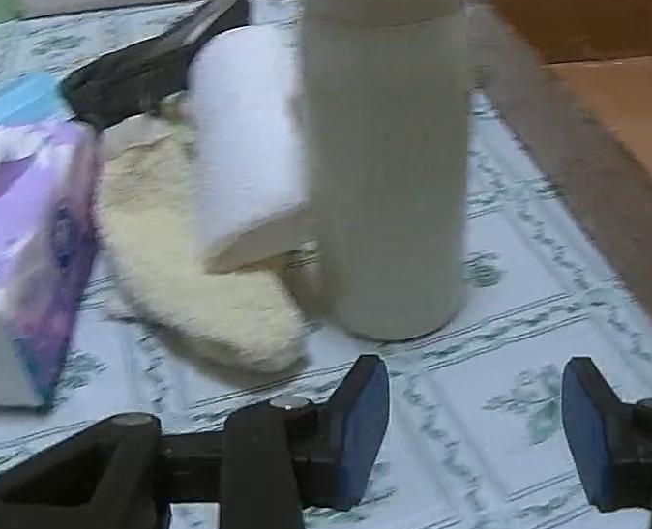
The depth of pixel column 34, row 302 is 28.0 centimetres.
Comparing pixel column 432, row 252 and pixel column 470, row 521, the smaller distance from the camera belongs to pixel column 470, row 521.
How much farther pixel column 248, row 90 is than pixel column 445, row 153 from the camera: 5.5 centimetres.
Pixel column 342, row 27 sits 23.2 centimetres from the camera.
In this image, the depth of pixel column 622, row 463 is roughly 8.7 centimetres.
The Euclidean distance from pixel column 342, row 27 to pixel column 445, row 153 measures 6.3 centimetres.
